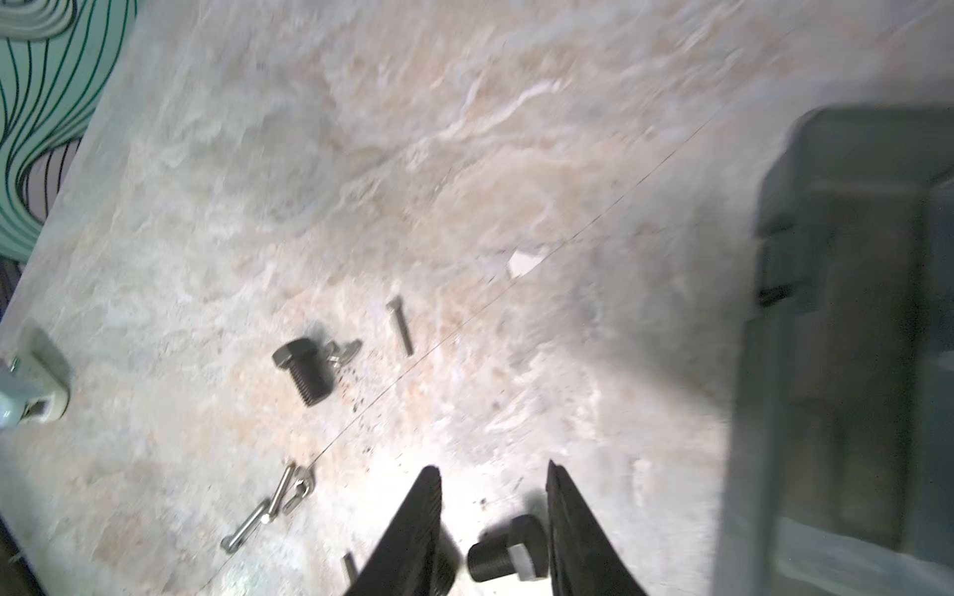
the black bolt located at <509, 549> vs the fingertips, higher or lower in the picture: lower
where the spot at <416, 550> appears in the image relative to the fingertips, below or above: below
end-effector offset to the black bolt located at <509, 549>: right 1 cm; down 9 cm; forward 3 cm
